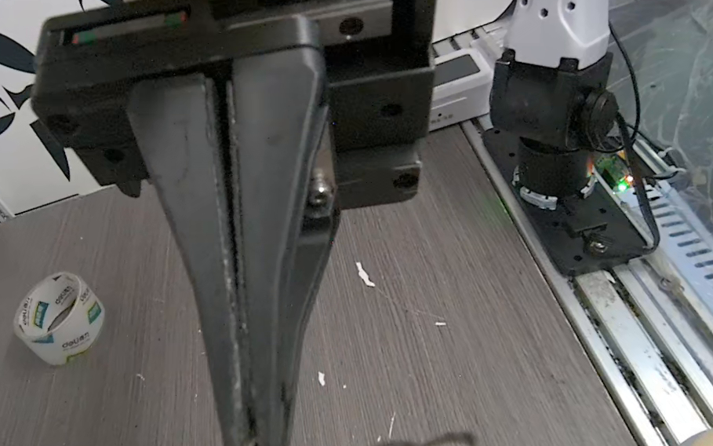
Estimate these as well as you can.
Point (33, 270) is farther from the camera than point (519, 268) by 138 millimetres.
In this image, the depth of point (579, 65) is roughly 439 millimetres.
Measured from the camera, point (102, 433) is 473 millimetres away.
Measured in 3D, the distance from point (364, 9) to point (33, 270) is 691 millimetres.
The range from the camera to point (409, 149) is 161 millimetres.
